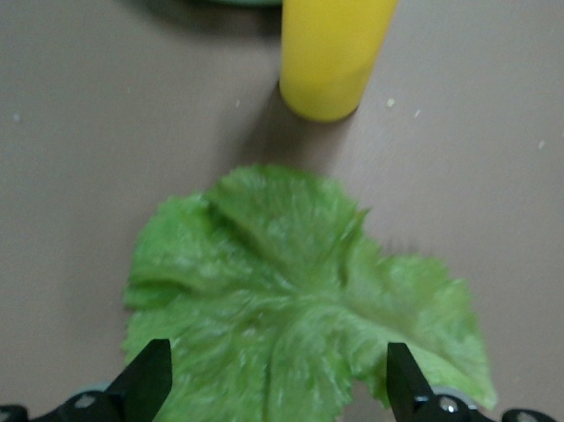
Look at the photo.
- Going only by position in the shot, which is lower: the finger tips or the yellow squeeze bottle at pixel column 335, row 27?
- The finger tips.
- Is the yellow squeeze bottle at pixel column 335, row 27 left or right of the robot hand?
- Right.
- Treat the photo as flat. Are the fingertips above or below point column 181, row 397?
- Above.
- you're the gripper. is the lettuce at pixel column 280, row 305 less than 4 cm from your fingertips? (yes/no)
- Yes.
